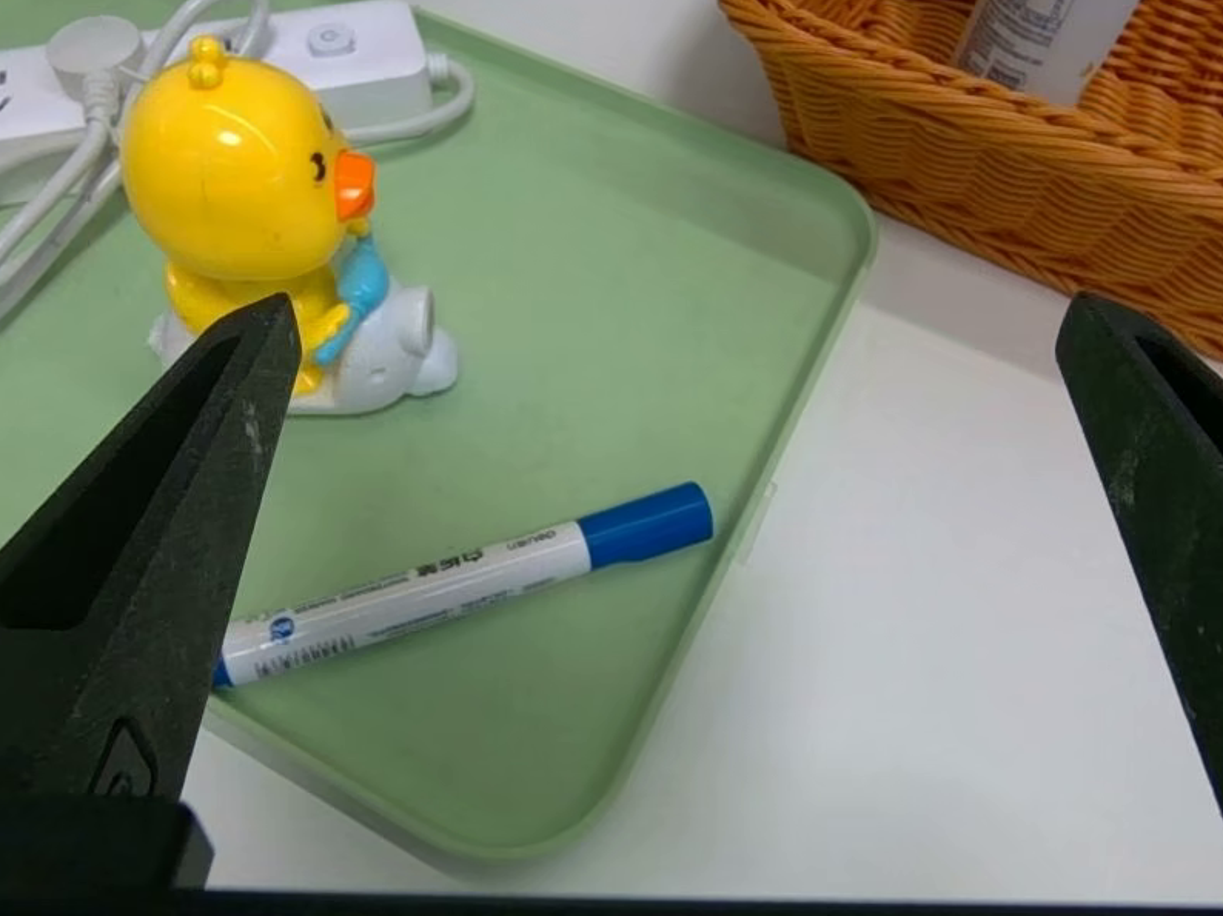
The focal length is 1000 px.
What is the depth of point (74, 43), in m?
0.343
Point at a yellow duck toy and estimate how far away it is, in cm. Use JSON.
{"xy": [248, 182], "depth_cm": 23.0}
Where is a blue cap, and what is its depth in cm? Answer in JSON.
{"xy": [652, 525], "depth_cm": 28.4}
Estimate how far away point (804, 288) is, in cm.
35.7
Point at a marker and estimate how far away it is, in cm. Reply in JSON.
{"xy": [419, 598], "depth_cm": 26.8}
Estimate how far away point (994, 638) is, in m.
0.288
